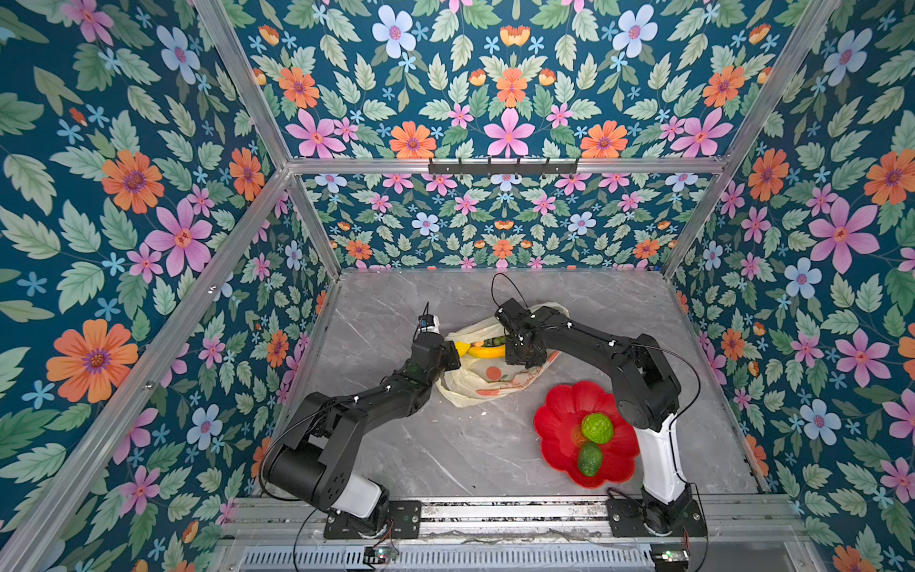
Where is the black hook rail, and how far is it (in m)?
(548, 167), 0.933 m
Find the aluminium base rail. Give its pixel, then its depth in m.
(562, 523), 0.754 m
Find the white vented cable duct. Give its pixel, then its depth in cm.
(530, 558), 71.6 cm
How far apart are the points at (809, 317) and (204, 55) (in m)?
1.355
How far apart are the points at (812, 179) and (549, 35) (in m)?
0.625
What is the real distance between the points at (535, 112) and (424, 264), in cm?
60.8
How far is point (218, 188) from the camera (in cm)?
74.1
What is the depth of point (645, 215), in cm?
109.3
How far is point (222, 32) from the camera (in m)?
0.708
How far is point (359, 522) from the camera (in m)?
0.684
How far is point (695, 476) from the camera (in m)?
0.822
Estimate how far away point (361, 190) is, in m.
1.025
